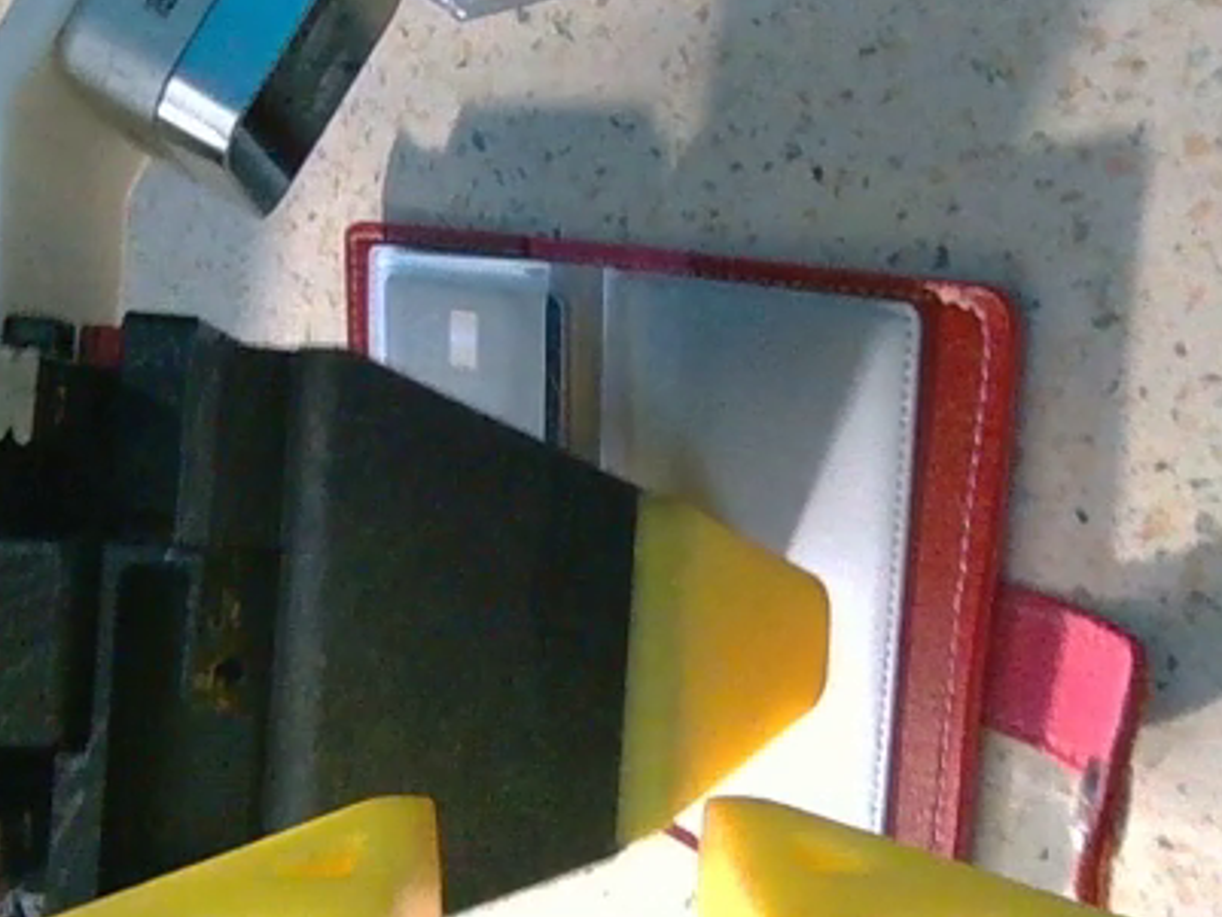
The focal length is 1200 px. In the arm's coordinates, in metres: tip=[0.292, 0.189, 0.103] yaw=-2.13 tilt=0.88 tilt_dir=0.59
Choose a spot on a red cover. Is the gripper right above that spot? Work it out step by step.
Red cover: pixel (967, 379)
Going straight down, the gripper lands at: (1097, 611)
Error right in the image ≈ -0.016 m
Error up in the image ≈ 0.030 m
Image right, in the arm's axes = (cos(yaw), sin(yaw)) = (cos(-2.13), sin(-2.13)) = (-0.531, -0.848)
Image up, in the arm's axes = (-sin(yaw), cos(yaw)) = (0.848, -0.531)
Move = error right · image right + error up · image up = -0.016 · (-0.531, -0.848) + 0.030 · (0.848, -0.531) = (0.034, -0.002) m
New position = tip + move = (0.292, 0.189) + (0.034, -0.002) = (0.326, 0.187) m
Distance to move = √(0.034² + (-0.002)²) = 0.034 m
Lined up (within 0.02 m)? 0.034 ≥ 0.02, so no
